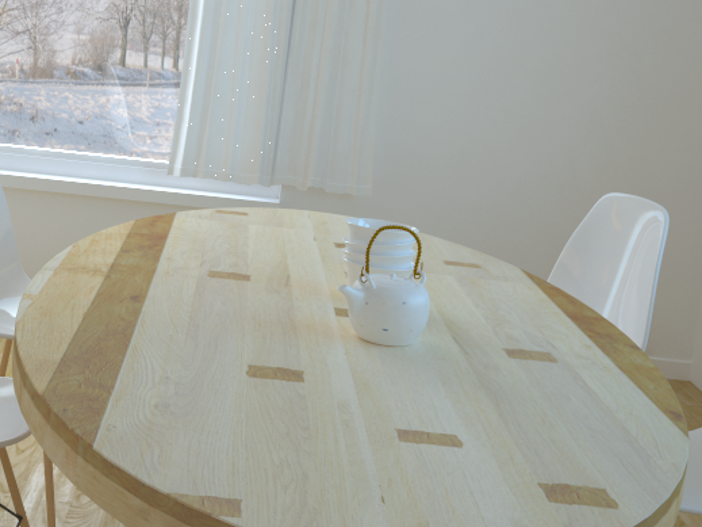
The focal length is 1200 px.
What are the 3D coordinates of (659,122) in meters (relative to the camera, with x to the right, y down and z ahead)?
(1.20, -0.55, 4.75)

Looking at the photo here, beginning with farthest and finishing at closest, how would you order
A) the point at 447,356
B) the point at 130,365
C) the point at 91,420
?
1. the point at 447,356
2. the point at 130,365
3. the point at 91,420

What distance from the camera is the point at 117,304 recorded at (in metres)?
2.23

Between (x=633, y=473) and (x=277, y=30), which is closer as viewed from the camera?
(x=633, y=473)

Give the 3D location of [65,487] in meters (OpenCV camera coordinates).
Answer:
(-0.75, 0.58, 3.19)

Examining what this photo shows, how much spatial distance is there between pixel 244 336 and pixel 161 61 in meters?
2.72

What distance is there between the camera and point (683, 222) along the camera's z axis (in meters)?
4.84

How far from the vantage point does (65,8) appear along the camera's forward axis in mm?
4555

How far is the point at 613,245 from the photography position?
3339 millimetres

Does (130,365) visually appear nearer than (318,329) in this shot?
Yes

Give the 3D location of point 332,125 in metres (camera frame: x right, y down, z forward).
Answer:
(-0.07, -0.53, 4.57)

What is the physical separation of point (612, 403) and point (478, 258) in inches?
43.0

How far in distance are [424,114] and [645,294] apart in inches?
66.8

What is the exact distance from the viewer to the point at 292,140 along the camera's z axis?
4565mm

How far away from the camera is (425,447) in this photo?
1.71m

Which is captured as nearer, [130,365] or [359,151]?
[130,365]

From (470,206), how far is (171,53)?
52.1 inches

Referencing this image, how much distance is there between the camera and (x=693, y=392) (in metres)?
4.82

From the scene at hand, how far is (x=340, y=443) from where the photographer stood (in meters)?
1.68

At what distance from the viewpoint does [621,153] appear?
4.76 meters

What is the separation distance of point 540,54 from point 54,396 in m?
3.32

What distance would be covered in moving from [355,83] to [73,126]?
44.5 inches

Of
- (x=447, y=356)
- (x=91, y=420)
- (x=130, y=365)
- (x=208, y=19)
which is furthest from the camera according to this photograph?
(x=208, y=19)
